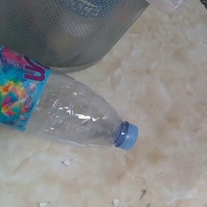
camera range to the surface at [119, 77]: 40.3 centimetres
the surface at [102, 18] observed depth: 29.1 centimetres
viewer distance to the bin at [29, 18]: 28.3 centimetres
camera proximity the blue cap at [126, 136] vs the tabletop at [193, 167]: the blue cap
range to the surface at [53, 19]: 28.2 centimetres
